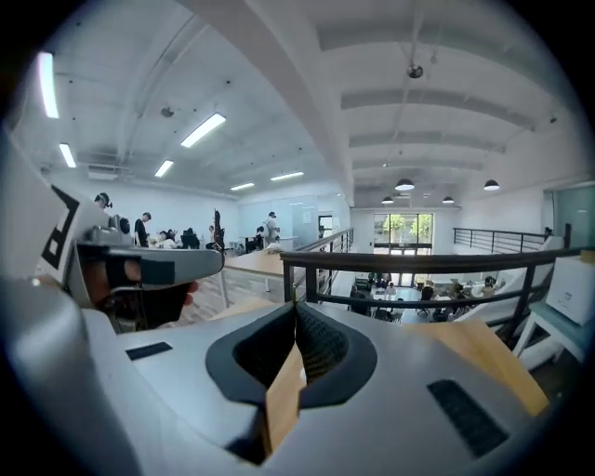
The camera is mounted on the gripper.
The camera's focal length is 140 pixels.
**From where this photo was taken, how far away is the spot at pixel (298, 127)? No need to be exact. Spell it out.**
Ten feet

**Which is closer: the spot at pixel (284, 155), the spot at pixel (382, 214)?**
The spot at pixel (284, 155)

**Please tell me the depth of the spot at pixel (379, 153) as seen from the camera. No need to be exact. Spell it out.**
Twelve feet

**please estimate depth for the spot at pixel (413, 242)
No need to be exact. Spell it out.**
Sixteen feet

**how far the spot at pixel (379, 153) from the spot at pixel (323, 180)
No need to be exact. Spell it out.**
Seven feet

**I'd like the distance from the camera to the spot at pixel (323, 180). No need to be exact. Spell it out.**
Seventeen feet

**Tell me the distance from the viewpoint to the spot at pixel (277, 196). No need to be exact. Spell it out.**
Nineteen feet

